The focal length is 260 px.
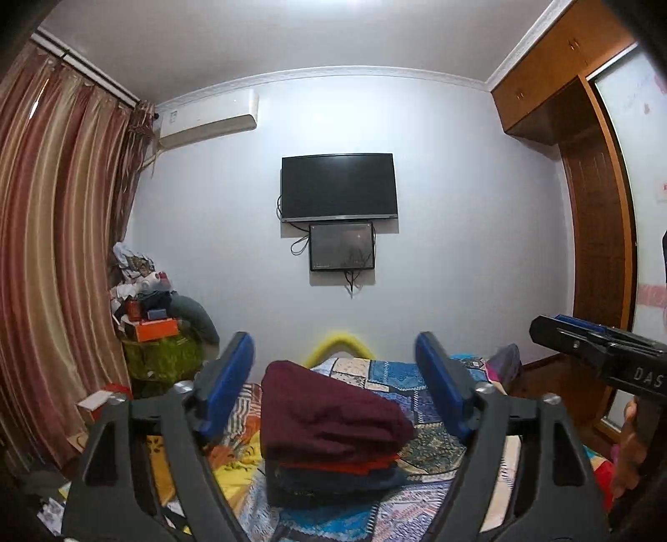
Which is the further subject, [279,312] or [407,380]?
[279,312]

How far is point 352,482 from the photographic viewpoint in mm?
336

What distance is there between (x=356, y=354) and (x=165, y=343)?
3.939 ft

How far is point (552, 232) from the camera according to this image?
1.571 metres

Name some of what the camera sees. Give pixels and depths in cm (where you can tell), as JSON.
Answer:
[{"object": "maroon garment", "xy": [329, 408], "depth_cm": 38.5}, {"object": "patchwork bedspread", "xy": [396, 375], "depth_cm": 88.1}, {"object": "wooden wardrobe", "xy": [596, 229]}, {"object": "TV", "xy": [337, 188], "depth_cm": 153.6}, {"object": "yellow bed rail", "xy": [337, 342], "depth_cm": 160.7}, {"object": "smaller screen", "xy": [342, 245], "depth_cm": 154.3}]

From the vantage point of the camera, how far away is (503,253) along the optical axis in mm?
1593

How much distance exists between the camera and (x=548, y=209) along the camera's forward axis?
156.4 cm

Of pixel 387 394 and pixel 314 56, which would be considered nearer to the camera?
pixel 387 394

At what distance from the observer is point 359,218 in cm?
154.2

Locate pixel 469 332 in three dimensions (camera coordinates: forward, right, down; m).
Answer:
(1.623, 0.969, 0.453)

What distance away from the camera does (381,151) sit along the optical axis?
5.213 feet

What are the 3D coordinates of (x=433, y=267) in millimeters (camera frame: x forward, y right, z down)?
(1610, 654, -11)

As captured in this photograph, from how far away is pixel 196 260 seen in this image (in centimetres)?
163.5

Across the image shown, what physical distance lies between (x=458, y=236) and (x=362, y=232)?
676 mm

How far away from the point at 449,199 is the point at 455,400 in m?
1.761

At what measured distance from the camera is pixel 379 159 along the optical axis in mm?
1524

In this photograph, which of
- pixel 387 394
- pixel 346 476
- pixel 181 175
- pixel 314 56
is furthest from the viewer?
pixel 181 175

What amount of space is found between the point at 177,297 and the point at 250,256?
558 millimetres
